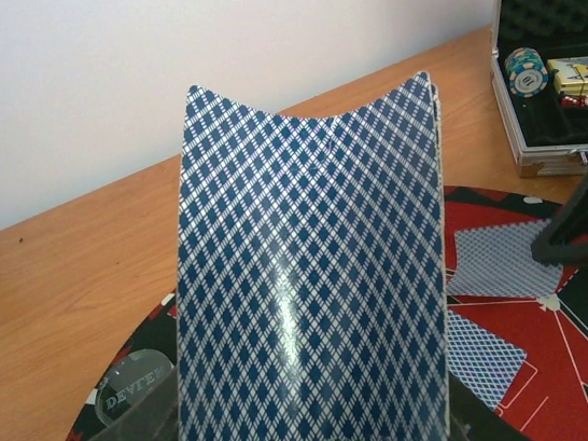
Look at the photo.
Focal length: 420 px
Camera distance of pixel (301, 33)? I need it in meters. I'd estimate 0.57 m.
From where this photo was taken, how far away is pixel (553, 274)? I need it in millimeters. 309 mm or so.
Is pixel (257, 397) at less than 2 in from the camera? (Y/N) N
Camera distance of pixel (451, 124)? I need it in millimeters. 485 mm.
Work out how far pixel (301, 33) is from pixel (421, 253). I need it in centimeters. Roughly 56 cm in a straight line.
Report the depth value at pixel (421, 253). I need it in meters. Somewhere near 0.07 m.
